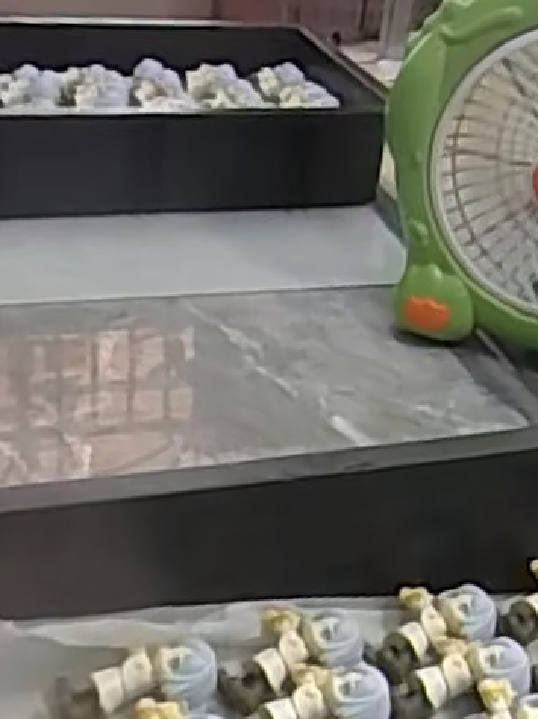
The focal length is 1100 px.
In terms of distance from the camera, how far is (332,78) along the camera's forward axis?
1103 millimetres

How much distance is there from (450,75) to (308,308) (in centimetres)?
19.7

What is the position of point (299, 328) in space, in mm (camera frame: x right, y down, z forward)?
(21, -21, 757)

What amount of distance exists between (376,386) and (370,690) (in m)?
0.298

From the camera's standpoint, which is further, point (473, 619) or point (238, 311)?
point (238, 311)

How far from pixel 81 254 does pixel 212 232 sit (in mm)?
111

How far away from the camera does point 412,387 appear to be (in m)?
0.698

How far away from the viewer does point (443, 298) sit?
2.390ft

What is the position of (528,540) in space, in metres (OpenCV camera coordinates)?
(0.132, 0.092, 0.552)

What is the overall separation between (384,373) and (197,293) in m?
0.167

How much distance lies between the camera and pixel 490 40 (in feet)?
2.187

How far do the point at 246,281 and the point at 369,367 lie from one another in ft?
0.491

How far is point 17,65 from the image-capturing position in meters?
1.076

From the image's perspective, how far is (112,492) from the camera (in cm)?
43.6

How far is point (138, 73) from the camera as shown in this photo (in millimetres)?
1082

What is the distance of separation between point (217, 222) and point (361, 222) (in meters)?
0.121

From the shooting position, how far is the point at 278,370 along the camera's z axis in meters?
0.711

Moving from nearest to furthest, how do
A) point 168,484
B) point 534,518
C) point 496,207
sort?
1. point 168,484
2. point 534,518
3. point 496,207

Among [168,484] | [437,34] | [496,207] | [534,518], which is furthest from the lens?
[496,207]

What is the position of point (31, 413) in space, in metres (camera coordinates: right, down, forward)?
(-0.139, 0.032, 0.663)

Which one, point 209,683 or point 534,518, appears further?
point 534,518

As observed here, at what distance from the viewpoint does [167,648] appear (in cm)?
44.4
